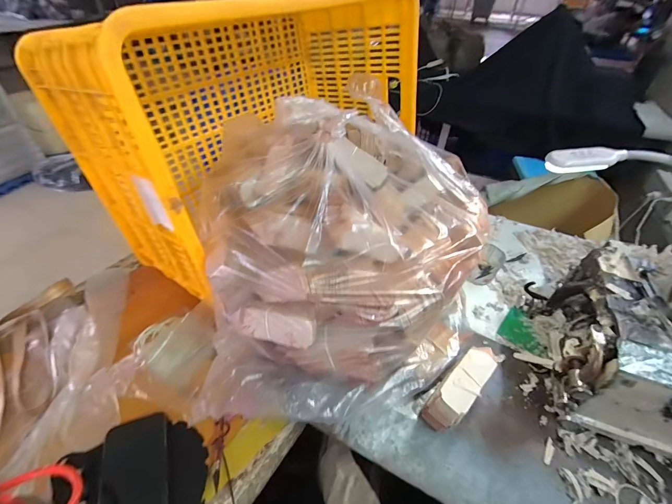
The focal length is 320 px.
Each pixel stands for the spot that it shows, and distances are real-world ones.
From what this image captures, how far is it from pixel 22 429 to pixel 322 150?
56.4cm

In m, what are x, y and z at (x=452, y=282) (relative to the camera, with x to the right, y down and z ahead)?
(0.150, 0.039, 0.415)

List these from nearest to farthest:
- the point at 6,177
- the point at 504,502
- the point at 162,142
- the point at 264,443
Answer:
the point at 504,502 → the point at 264,443 → the point at 162,142 → the point at 6,177

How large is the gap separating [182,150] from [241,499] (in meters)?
0.607

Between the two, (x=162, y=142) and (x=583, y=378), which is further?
(x=162, y=142)

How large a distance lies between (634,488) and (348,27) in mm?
917

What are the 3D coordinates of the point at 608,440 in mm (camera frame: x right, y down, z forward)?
(360, 248, 424)

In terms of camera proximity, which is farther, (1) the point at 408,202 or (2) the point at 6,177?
(2) the point at 6,177

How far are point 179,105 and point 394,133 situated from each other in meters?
0.452

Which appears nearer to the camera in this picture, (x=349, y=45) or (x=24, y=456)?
(x=24, y=456)

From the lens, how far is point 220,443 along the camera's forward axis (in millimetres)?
438

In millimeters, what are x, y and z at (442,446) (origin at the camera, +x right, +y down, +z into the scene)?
(136, 250, 411)

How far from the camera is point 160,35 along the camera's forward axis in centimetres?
56.3

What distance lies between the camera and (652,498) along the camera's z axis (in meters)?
0.381

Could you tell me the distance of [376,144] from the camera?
0.590 meters

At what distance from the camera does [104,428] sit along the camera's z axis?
1.488 feet

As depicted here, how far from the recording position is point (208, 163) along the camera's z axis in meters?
0.704

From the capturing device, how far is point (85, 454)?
41.6 cm

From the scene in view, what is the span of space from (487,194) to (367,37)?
0.595 meters

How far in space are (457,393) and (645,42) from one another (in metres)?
1.792

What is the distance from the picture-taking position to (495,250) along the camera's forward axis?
1.973 feet

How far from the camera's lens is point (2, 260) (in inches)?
74.07

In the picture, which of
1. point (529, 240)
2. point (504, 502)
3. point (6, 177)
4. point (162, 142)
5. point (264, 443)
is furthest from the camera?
point (6, 177)
